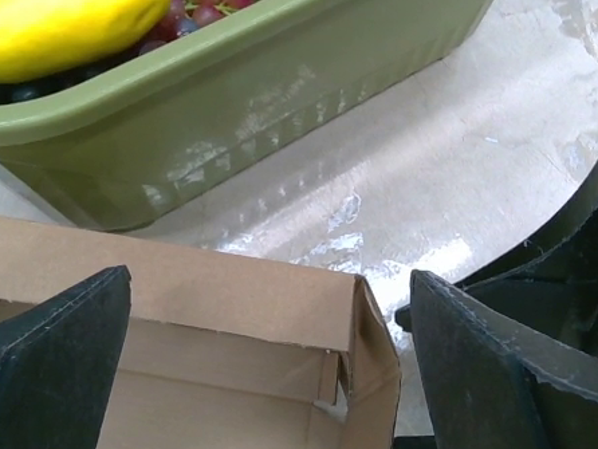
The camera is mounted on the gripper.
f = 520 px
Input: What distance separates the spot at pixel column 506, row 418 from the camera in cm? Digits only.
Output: 8.5
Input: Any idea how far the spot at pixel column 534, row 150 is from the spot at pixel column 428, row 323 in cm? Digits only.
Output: 27.4
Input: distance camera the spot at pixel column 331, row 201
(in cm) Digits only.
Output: 33.8
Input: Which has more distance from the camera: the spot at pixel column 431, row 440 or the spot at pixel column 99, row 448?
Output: spot at pixel column 99, row 448
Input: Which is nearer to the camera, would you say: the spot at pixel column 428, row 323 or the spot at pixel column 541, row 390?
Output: spot at pixel column 541, row 390
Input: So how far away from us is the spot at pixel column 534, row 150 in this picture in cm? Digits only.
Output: 35.8
